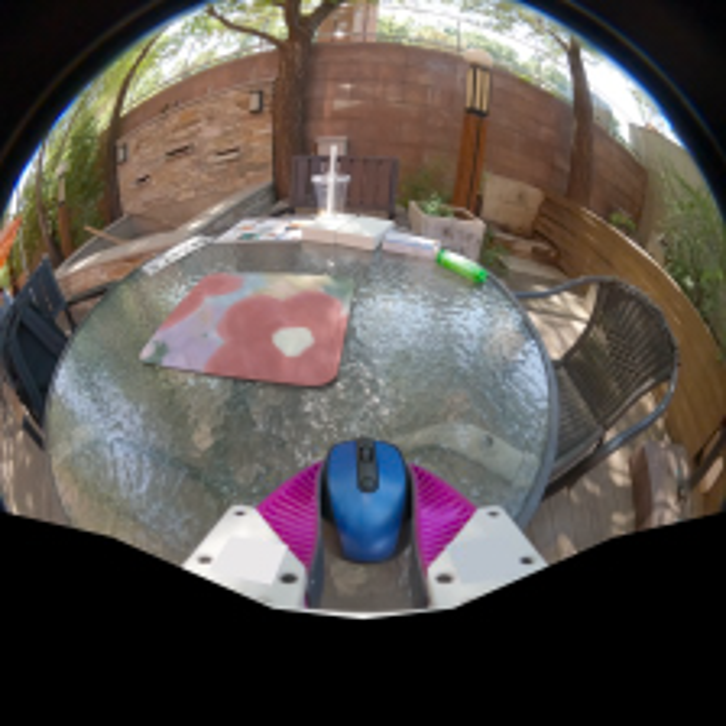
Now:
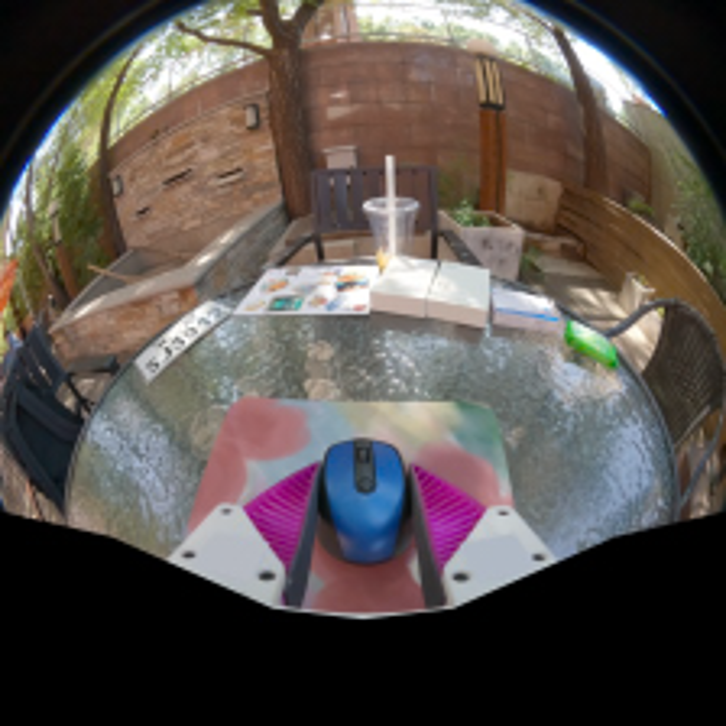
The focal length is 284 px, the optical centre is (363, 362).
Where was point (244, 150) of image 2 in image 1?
[244, 132]
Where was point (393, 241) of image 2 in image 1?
[330, 204]
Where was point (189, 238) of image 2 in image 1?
[182, 208]
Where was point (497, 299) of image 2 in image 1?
[388, 235]
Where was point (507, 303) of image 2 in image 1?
[395, 237]
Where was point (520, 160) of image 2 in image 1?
[505, 166]
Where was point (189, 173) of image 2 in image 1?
[190, 148]
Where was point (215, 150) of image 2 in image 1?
[218, 129]
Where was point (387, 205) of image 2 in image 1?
[328, 176]
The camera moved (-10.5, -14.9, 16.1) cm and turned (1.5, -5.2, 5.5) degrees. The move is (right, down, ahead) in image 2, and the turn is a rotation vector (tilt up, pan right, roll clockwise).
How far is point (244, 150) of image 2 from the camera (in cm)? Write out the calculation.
In image 1: (244, 132)
Lens distortion: too large to triangulate
Depth ≈ 212.3 cm
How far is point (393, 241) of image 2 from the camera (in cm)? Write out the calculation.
In image 1: (330, 204)
Lens distortion: too large to triangulate
Depth ≈ 41.8 cm
